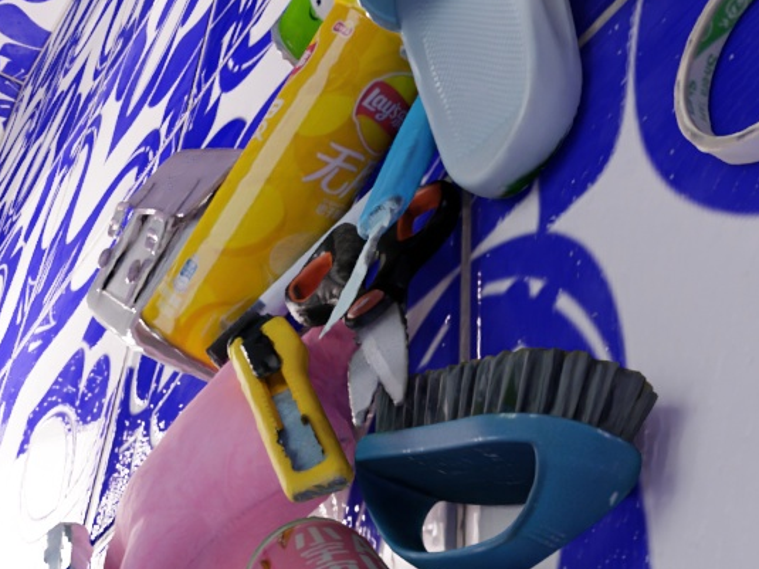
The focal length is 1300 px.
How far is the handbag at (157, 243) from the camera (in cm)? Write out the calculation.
Edge pixels: (193, 148), (167, 366)
Real span ~ 14.3 cm
Span in the image = sqrt((193 - 167)**2 + (366 - 148)**2) = 220 px
Distance = focal length * real span / span in the image = 1300 * 14.3 / 220 = 84.5 cm
